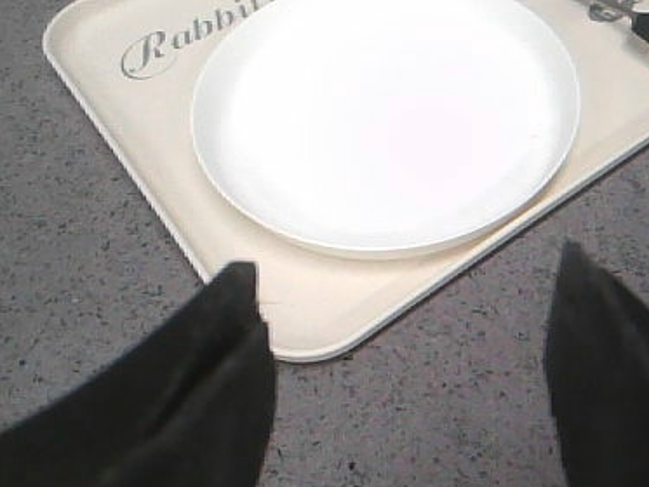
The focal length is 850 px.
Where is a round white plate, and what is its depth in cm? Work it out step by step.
Pixel: (387, 112)
Opposite edges: (192, 113), (578, 113)
Size in pixels = 578 − 192 = 386 px
Actual size ≈ 18.0 cm
Distance = focal length × actual size / size in pixels = 850 × 18.0 / 386 = 39.6 cm
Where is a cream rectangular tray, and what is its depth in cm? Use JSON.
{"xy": [131, 44], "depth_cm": 46.0}
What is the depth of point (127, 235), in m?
0.377
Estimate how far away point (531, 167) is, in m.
0.381
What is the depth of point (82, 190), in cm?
39.5
